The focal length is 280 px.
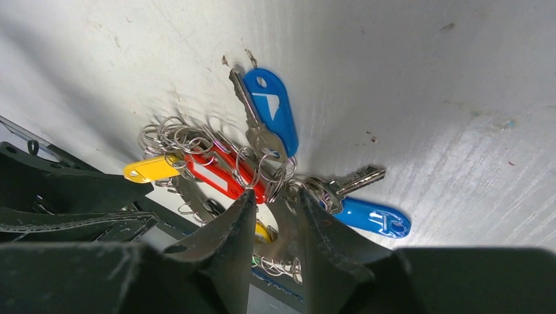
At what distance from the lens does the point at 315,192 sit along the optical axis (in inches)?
6.06

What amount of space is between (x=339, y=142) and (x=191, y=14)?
83mm

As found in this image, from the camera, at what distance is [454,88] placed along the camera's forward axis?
0.084 meters

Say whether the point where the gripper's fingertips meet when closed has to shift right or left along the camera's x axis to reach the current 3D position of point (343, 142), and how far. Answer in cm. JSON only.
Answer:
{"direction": "right", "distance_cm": 2.9}

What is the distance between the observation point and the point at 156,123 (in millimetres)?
203

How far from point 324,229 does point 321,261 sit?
2.5 centimetres

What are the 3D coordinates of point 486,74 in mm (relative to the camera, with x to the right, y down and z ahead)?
(58, -24, 78)

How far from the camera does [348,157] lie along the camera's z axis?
128 millimetres

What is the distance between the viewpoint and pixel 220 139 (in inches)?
6.71

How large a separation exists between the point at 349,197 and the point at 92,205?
0.810 ft

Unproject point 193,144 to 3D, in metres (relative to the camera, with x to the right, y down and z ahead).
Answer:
(-0.054, -0.010, 0.178)

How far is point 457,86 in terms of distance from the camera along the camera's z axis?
8.3 centimetres

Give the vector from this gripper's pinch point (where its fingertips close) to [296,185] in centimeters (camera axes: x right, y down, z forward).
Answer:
(1.2, -0.3, 1.2)

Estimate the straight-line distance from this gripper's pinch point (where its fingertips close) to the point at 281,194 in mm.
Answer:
23

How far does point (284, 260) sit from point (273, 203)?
2.82 inches

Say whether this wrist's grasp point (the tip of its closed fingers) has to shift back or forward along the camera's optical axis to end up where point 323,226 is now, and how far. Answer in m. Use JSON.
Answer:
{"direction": "back", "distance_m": 0.058}

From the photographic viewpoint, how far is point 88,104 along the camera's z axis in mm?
246

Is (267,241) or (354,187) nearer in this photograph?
(354,187)

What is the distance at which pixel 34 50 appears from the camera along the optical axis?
8.98 inches

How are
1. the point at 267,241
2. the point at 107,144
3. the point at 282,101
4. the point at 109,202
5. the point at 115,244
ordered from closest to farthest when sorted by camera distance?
the point at 115,244 → the point at 282,101 → the point at 267,241 → the point at 109,202 → the point at 107,144

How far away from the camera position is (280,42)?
104 millimetres

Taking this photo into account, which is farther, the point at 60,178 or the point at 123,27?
the point at 60,178

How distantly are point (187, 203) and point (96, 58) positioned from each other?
13.8 cm

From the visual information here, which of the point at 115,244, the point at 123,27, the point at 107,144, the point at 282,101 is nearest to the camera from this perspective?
the point at 115,244

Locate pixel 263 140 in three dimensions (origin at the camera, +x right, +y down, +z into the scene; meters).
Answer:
(-0.007, -0.010, 0.145)

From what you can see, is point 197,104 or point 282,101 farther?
point 197,104

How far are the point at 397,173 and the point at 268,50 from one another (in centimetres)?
7.3
